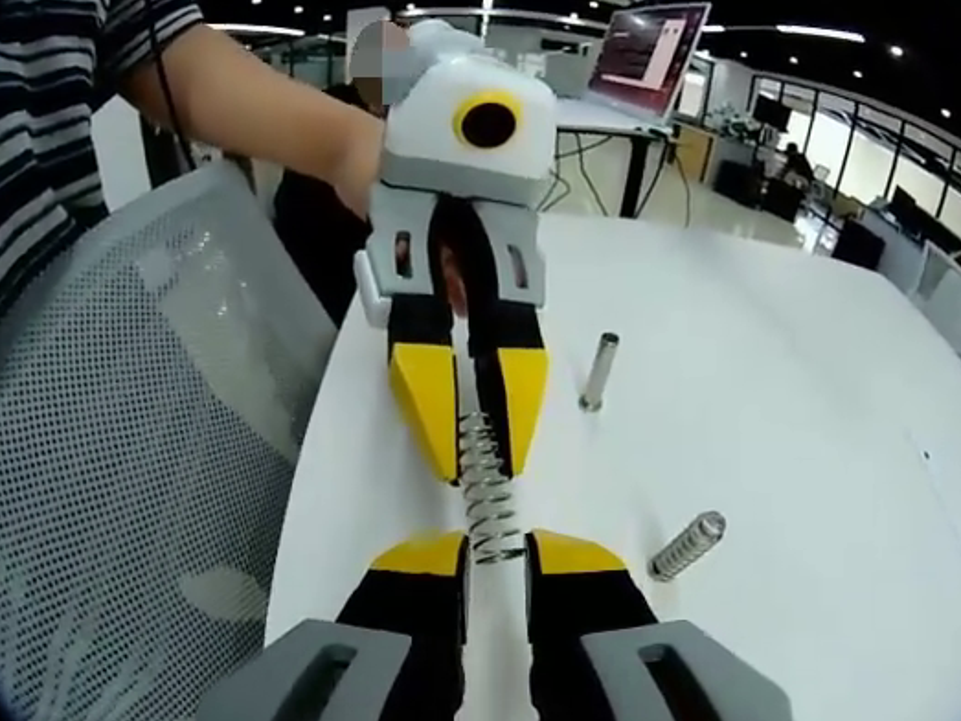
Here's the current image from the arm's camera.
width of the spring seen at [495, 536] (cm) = 1.5
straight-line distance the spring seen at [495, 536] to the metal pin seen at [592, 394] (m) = 0.146
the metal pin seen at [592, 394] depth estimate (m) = 0.247
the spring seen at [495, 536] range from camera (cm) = 12.3
